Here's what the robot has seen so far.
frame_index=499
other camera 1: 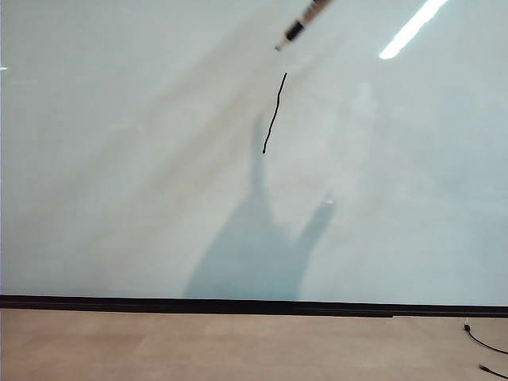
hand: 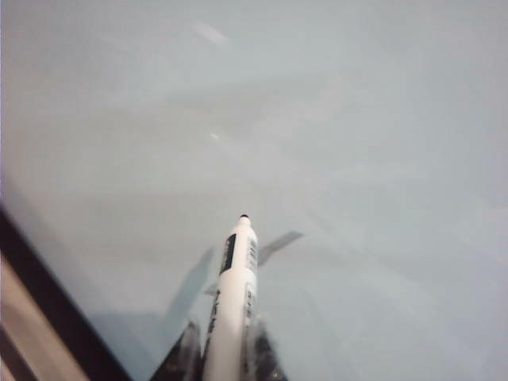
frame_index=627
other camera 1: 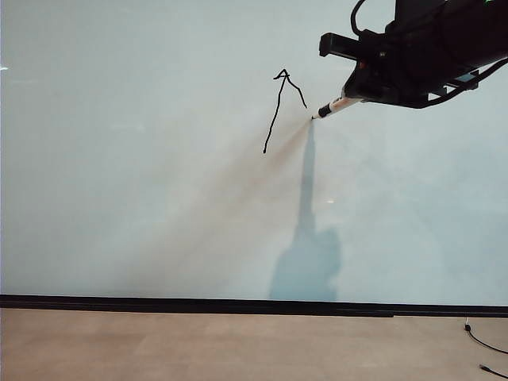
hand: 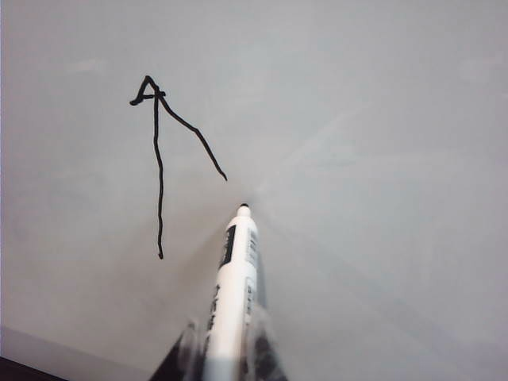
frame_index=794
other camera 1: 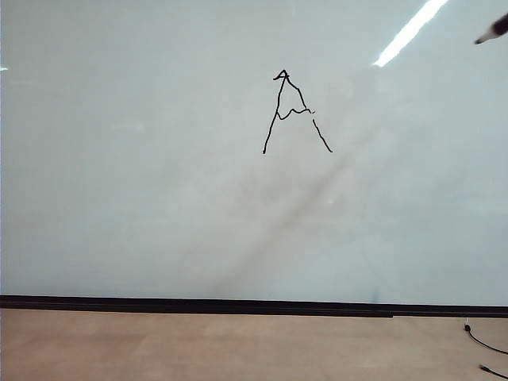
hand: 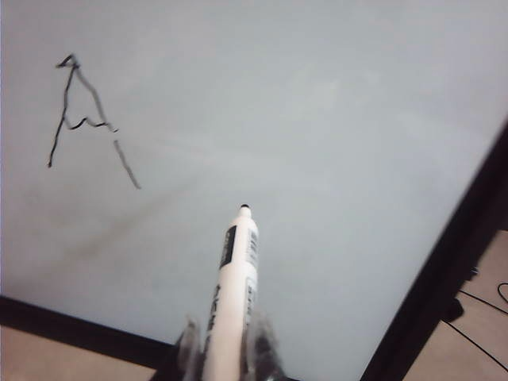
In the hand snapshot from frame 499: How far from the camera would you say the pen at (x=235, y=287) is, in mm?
Roughly 122 mm from the viewpoint.
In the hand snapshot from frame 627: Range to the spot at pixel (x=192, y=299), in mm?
I'd estimate 242 mm.
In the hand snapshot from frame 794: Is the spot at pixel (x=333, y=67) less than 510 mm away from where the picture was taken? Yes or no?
Yes
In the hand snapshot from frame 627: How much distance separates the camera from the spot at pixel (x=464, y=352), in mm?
Maybe 186 mm.
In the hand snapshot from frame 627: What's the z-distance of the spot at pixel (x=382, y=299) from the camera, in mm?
Close to 188 mm.
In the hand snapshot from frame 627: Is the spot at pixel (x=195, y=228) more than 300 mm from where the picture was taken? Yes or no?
No
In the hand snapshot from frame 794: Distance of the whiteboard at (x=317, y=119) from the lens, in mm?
Approximately 303 mm.
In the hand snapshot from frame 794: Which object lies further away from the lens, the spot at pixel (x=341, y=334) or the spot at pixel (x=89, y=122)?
The spot at pixel (x=341, y=334).
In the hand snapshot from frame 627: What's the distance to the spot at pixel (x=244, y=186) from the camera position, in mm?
Maybe 186 mm.
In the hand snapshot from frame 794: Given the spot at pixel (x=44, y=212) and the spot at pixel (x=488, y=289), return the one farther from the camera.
I think the spot at pixel (x=488, y=289).
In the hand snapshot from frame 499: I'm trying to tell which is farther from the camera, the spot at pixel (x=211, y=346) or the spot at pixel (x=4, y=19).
The spot at pixel (x=4, y=19) is farther.
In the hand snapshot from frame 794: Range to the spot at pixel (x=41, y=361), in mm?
It's 1119 mm away.
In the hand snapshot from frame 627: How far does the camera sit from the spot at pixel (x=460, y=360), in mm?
The camera is 190 mm from the spot at pixel (x=460, y=360).
